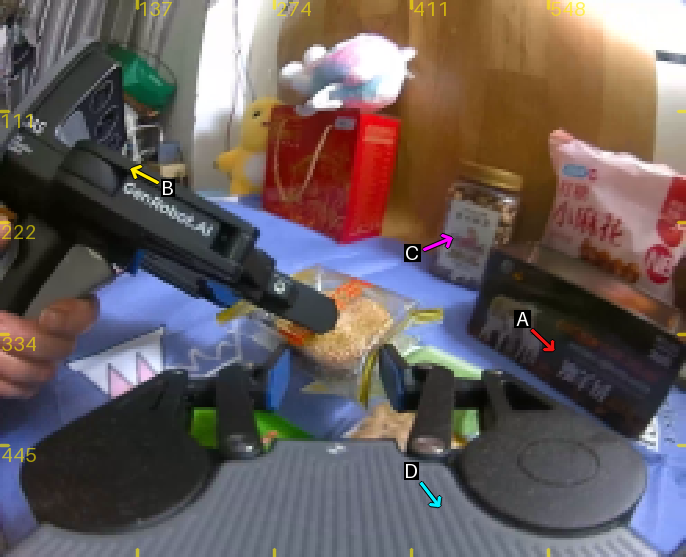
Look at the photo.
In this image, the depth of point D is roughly 4.0 cm.
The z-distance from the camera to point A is 19.3 cm.
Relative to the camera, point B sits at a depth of 8.1 cm.
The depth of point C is 36.0 cm.
